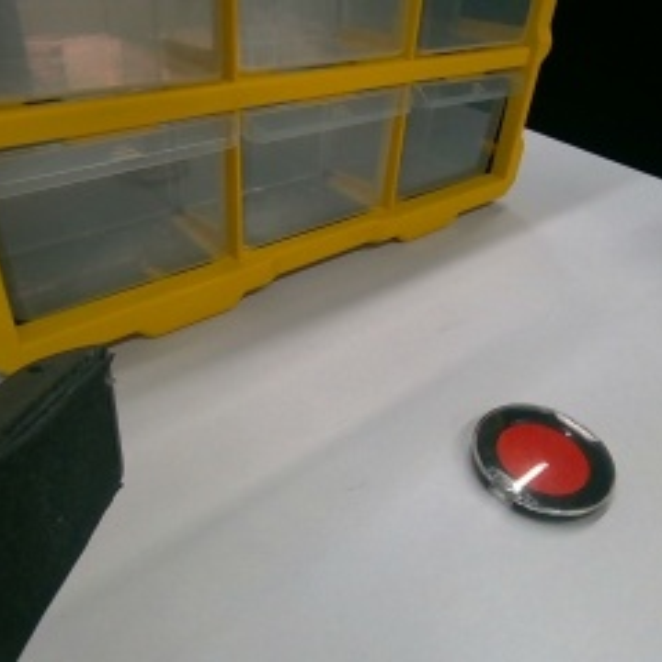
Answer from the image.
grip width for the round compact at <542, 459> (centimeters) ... 6.0
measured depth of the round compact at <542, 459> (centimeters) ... 25.9
